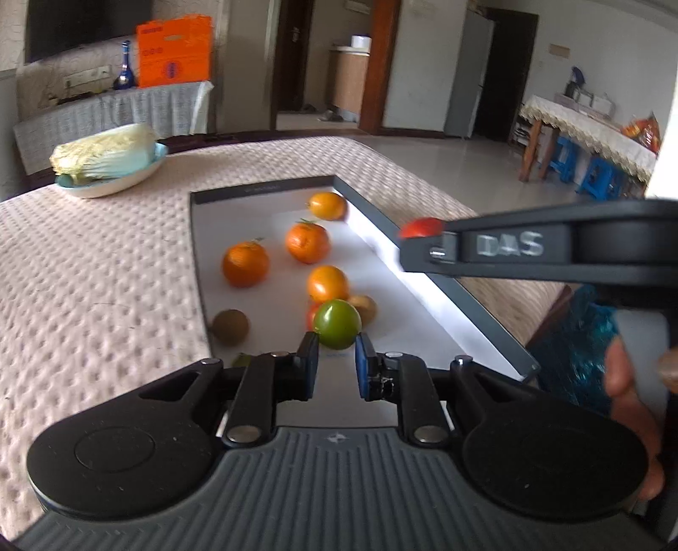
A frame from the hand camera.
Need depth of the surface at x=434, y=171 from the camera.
212.3 centimeters
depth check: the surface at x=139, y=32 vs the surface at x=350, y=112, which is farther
The surface at x=350, y=112
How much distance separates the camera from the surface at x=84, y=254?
26.4 centimeters
